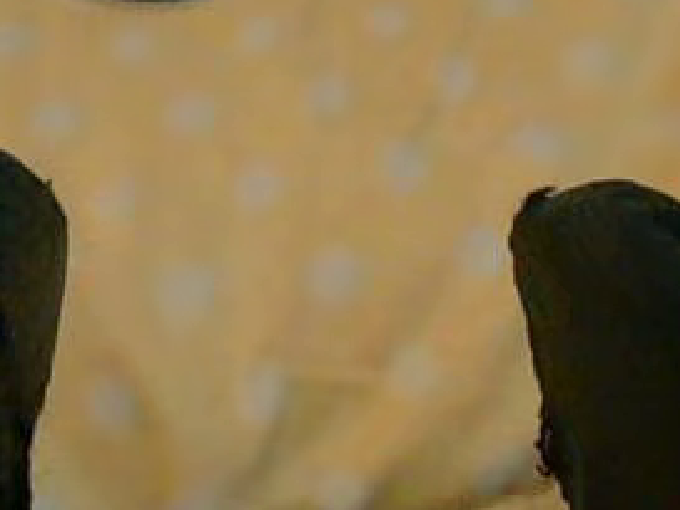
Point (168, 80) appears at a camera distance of 9.7 inches.
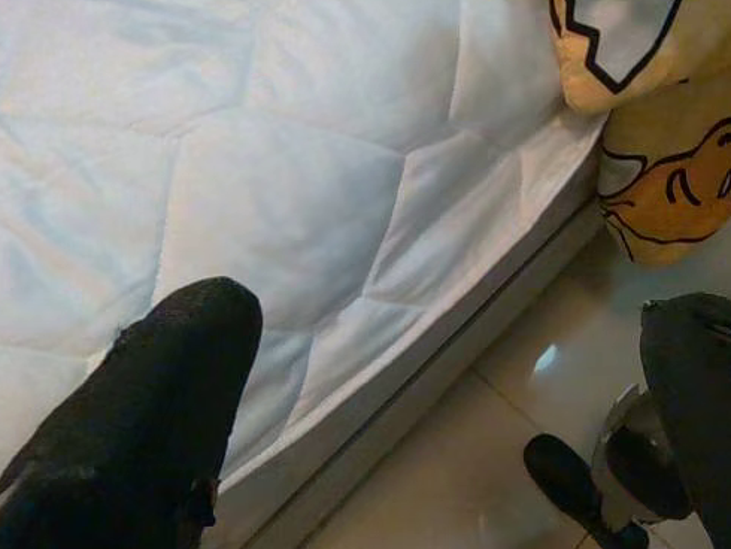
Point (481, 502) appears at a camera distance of 31.9 inches.
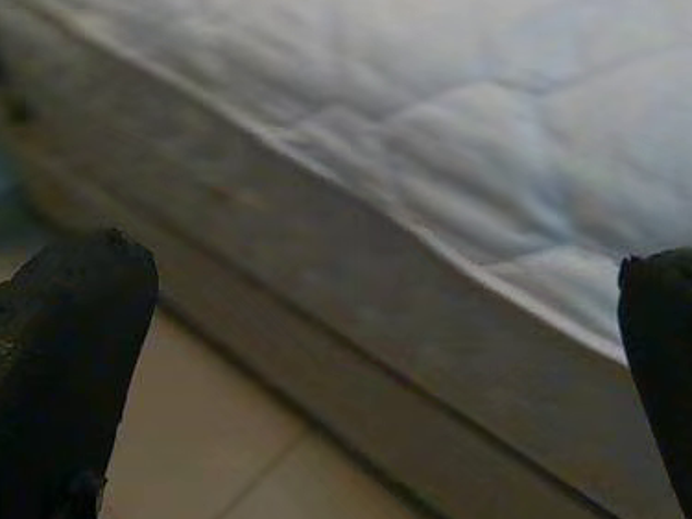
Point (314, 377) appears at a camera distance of 31.7 inches.
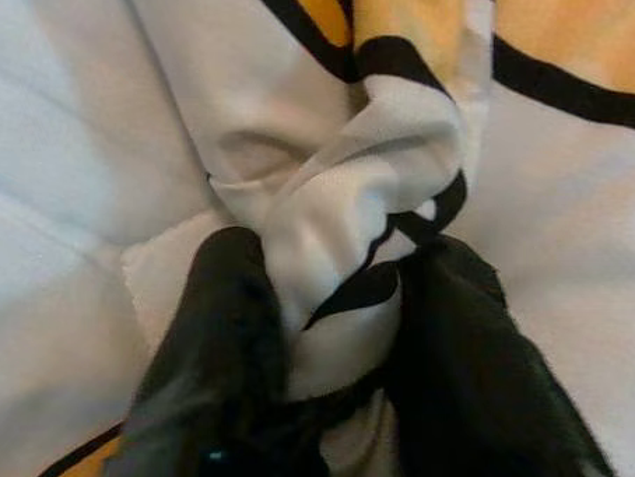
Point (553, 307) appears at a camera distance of 3.5 inches.
